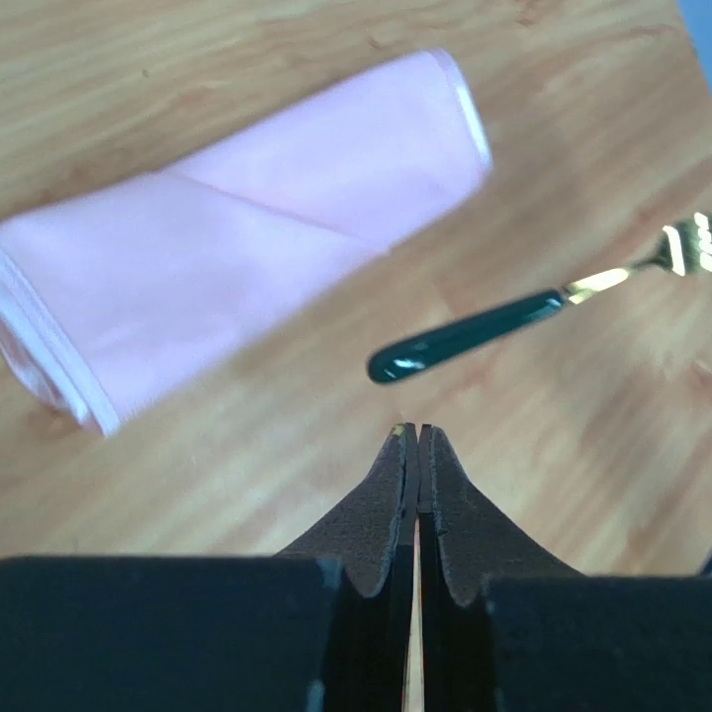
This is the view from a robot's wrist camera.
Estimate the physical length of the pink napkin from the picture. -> 256 mm
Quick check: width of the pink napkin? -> 85 mm
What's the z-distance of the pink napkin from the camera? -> 265 mm
